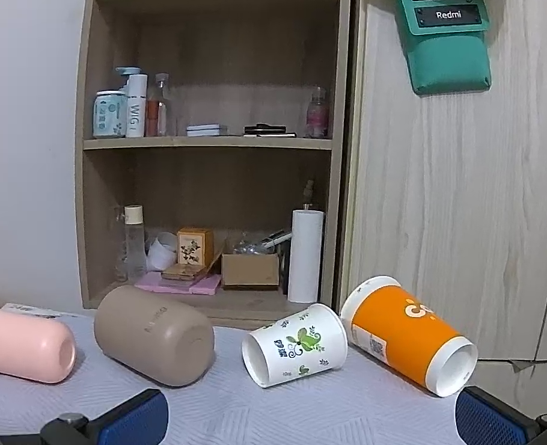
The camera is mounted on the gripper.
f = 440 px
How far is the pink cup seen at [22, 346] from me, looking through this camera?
355 mm
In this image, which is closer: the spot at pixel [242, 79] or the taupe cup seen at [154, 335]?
the taupe cup seen at [154, 335]
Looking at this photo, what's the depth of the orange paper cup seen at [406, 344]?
398 mm
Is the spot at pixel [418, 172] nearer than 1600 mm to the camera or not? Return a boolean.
true
